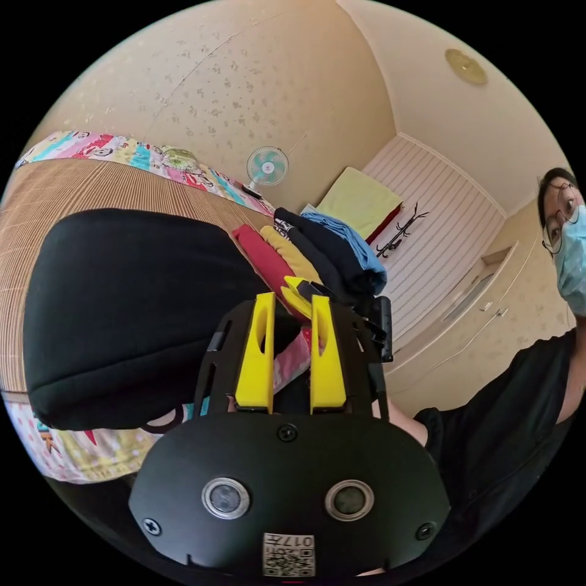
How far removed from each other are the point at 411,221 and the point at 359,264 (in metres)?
2.024

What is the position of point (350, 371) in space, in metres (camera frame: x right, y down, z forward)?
(0.025, 0.033, 0.073)

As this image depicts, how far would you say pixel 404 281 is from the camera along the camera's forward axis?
76.14 inches

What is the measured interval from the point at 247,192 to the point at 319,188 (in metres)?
1.132

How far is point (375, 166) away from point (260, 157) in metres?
1.825

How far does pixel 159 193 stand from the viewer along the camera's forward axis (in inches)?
17.28

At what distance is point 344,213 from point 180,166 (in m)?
1.823

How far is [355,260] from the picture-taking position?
0.477 metres

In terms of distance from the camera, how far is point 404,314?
6.391 ft

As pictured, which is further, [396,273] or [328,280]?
[396,273]

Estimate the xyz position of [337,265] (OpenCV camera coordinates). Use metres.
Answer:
(0.125, -0.099, 0.503)

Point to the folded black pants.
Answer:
(128, 311)

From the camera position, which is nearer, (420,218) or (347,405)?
(347,405)

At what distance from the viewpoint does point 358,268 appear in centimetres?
47.3

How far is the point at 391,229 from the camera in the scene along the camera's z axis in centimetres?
191.0

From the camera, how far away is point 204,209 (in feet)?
1.920

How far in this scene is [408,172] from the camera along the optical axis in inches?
68.29

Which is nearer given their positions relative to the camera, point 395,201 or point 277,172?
point 277,172
